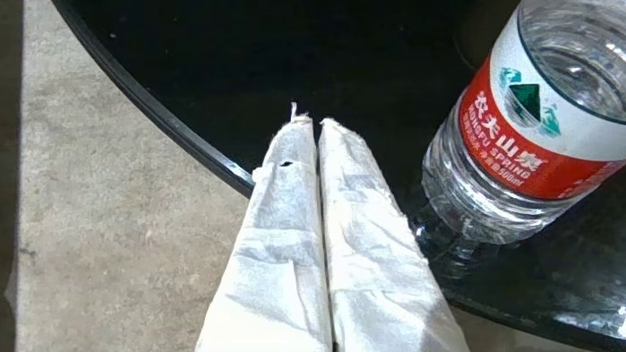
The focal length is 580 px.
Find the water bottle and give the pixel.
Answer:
(589, 89)

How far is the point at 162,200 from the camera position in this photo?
73.5 cm

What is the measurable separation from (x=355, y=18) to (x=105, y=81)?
55.0cm

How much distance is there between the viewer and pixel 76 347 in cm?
64.8

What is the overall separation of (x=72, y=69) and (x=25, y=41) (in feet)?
0.291

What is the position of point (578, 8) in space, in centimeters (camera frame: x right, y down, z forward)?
(7.2, -4.6, 16.6)

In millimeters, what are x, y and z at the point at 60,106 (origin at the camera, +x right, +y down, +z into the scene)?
(-351, -96, 772)

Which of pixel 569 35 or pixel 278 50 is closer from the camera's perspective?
pixel 569 35

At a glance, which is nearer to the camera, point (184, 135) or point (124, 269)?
point (184, 135)

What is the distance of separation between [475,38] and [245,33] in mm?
134

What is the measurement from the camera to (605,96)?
17.5cm

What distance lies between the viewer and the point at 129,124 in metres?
0.771

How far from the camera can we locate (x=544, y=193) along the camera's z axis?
0.227 metres

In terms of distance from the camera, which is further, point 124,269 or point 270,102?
point 124,269

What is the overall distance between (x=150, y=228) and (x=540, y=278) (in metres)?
0.533

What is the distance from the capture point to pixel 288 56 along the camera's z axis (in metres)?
0.327

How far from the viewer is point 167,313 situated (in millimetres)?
677

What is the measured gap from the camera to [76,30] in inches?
12.78
